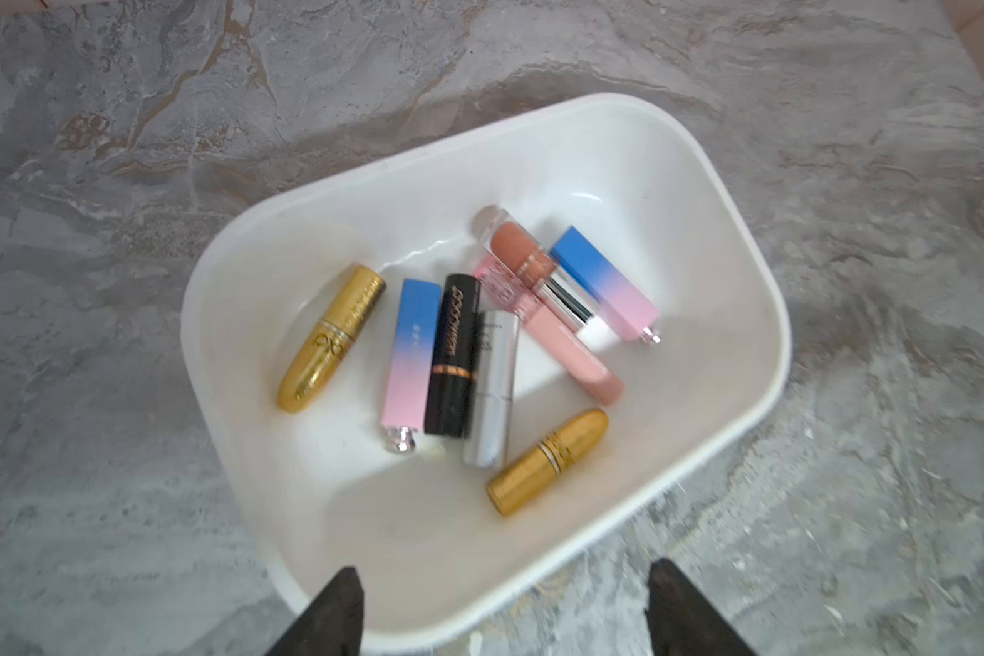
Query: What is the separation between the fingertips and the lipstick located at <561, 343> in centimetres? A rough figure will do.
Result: Distance from the claw tips to the lipstick located at <561, 343> is estimated at 15 cm.
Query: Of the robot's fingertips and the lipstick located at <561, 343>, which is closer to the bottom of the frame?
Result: The robot's fingertips are nearer the bottom of the frame than the lipstick located at <561, 343>.
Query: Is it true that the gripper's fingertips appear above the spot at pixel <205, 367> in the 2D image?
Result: No.
